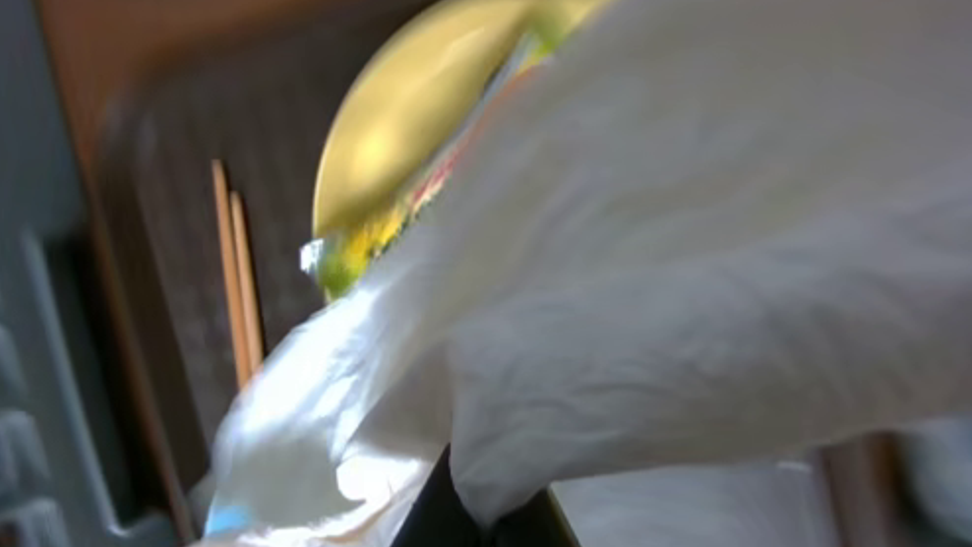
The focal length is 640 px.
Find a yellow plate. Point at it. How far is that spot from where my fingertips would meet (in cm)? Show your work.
Where the fingertips would meet: at (477, 493), depth ≈ 9.5 cm
Yellow plate: at (420, 83), depth ≈ 25.8 cm
Forward = object depth - fingertip depth = 25.8 - 9.5 = 16.3 cm
Right of the fingertips ≈ -2.3 cm
Down from the fingertips ≈ -10.6 cm
Straight-line distance = sqrt(forward^2 + right^2 + down^2) = sqrt(16.3^2 + (-2.3)^2 + (-10.6)^2) = 19.6 cm
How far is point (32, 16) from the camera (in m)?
0.31
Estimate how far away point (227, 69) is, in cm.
29.0
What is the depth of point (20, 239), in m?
0.28
